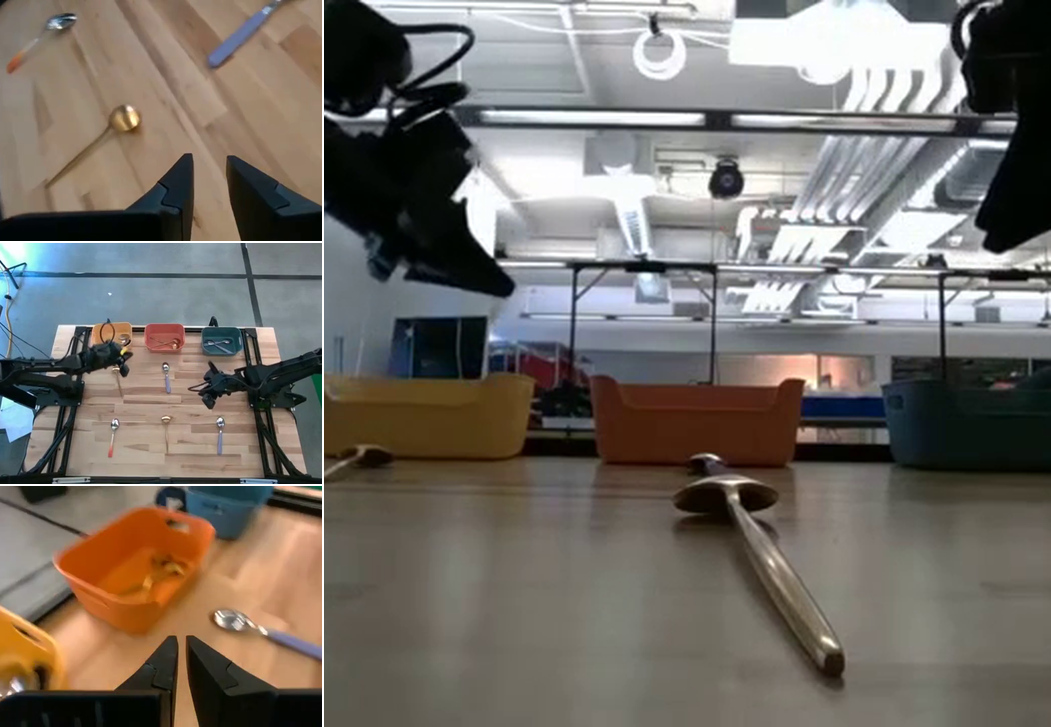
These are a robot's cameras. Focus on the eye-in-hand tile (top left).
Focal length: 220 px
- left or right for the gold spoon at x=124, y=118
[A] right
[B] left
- B
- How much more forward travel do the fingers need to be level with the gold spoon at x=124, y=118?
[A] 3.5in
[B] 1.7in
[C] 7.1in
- C
